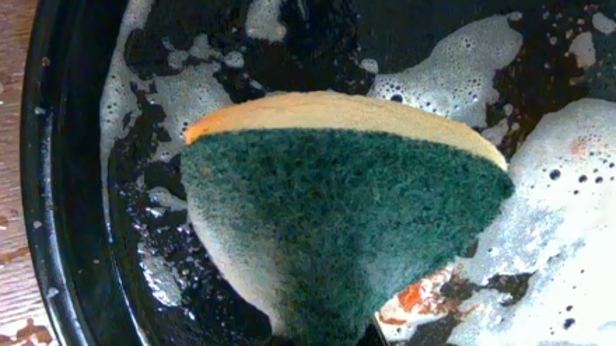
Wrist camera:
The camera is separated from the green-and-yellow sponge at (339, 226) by 7.1cm.
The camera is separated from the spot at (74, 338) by 14.9cm.
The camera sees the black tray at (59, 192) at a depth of 13.8cm.
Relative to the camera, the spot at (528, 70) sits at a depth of 14.6cm.
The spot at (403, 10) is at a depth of 14.0cm.
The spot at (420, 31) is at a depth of 14.2cm.
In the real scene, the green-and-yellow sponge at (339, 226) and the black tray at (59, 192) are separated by 10.3cm, point to point.
